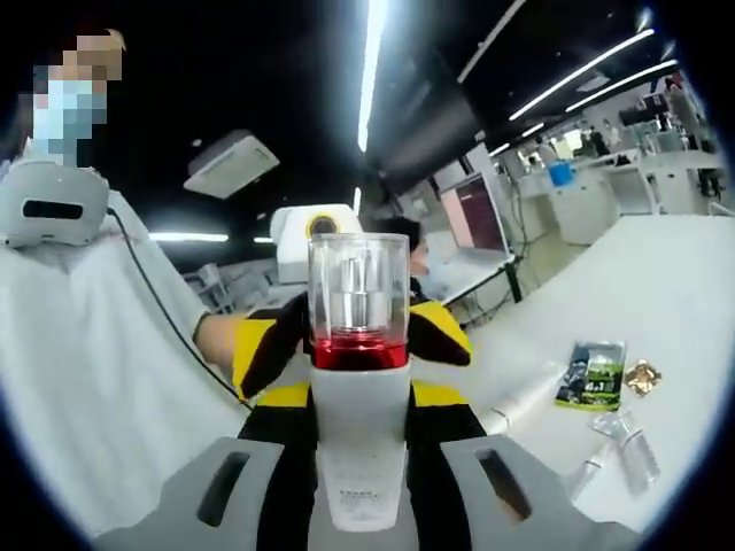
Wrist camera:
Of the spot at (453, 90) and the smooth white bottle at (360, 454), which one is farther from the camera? the spot at (453, 90)
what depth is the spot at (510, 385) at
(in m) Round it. 0.35 m
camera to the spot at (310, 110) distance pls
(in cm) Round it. 225 cm
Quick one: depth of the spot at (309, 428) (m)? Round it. 0.08 m
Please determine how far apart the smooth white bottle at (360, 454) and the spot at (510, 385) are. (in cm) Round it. 40 cm
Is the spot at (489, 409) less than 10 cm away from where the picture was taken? no
